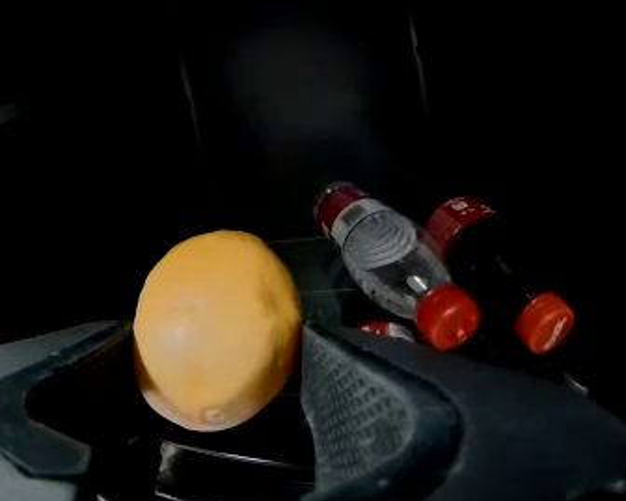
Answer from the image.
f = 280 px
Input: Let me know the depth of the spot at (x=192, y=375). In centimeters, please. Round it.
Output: Roughly 8 centimeters from the viewpoint.
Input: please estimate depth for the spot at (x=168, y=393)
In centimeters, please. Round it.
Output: Its depth is about 8 centimeters.
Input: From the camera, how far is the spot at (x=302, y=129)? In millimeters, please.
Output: About 327 millimeters.
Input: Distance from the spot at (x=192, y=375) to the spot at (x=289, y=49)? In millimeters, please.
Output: I'd say 338 millimeters.
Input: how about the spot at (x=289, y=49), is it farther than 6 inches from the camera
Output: Yes
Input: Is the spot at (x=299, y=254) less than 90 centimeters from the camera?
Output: Yes
